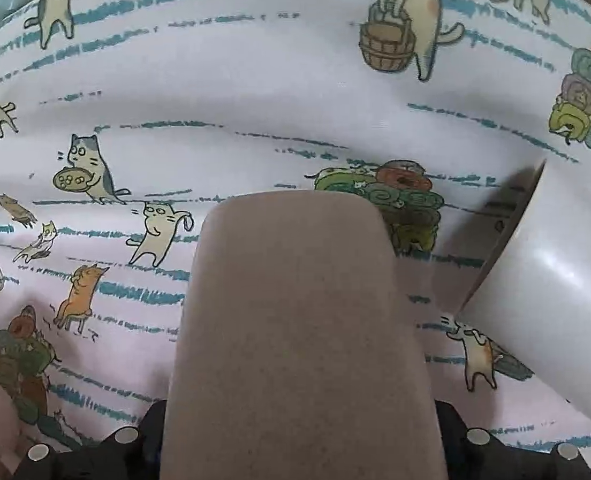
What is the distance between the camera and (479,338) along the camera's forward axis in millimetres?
133

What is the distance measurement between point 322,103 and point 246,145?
38mm

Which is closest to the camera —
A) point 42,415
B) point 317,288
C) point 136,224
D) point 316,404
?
point 316,404

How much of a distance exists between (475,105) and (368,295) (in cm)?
8.7

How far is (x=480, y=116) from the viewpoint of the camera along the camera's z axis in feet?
0.355

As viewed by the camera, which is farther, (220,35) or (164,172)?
(164,172)

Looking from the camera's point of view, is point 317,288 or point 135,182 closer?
point 317,288

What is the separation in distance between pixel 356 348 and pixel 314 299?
0.016 metres

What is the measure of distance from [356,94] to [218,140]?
0.061m

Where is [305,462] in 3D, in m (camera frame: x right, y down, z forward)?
(0.002, 0.042, 0.053)

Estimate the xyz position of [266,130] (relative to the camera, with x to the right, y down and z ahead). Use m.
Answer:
(-0.012, -0.045, 0.130)

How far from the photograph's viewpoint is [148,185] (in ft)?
0.515

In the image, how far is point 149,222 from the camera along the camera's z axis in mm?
180

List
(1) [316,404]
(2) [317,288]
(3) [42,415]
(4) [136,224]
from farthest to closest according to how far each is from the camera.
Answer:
(4) [136,224] → (3) [42,415] → (2) [317,288] → (1) [316,404]

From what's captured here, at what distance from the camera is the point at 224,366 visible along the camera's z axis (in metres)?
0.068

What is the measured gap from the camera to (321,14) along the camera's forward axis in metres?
0.090

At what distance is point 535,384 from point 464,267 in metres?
0.074

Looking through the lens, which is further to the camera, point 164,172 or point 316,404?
point 164,172

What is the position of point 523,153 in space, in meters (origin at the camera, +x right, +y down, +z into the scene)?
(0.098, -0.041, 0.115)

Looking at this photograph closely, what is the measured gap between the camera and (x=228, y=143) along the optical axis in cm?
13.7

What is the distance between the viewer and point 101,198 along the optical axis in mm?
162

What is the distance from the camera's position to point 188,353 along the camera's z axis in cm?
7.2

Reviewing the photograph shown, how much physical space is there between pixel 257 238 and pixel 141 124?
3.29 inches
